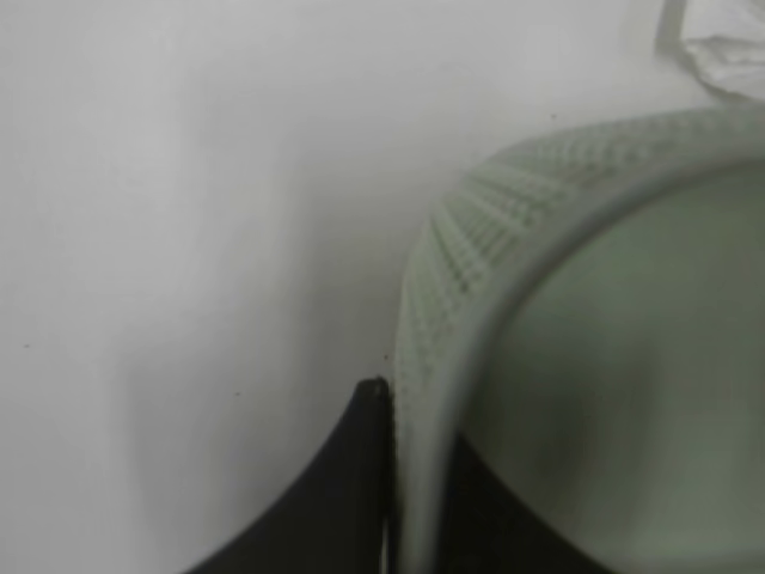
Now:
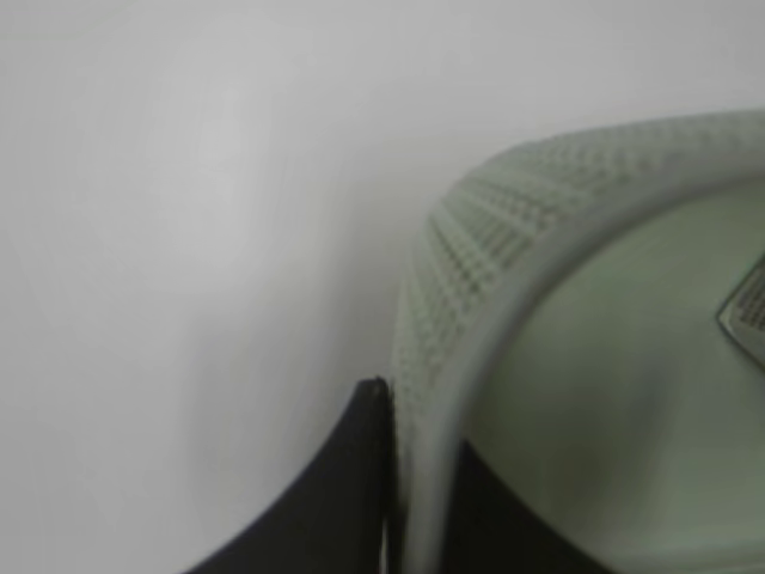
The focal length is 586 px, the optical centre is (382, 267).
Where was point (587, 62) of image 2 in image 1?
out of view
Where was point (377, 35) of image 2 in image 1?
out of view
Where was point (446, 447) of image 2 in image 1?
on the gripper
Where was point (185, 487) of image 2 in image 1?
out of view
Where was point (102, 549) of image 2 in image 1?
out of view
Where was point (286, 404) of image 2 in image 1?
out of view
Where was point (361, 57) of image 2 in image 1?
out of view
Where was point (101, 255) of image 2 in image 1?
out of view
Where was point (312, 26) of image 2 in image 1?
out of view
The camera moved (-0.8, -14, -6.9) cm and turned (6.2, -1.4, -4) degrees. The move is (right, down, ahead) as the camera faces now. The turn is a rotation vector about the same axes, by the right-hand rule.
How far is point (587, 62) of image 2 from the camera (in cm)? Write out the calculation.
In image 1: out of view, so can't triangulate
Estimated depth ≈ 20.7 cm
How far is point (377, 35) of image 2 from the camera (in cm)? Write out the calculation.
In image 1: out of view, so can't triangulate
Estimated depth ≈ 19.8 cm
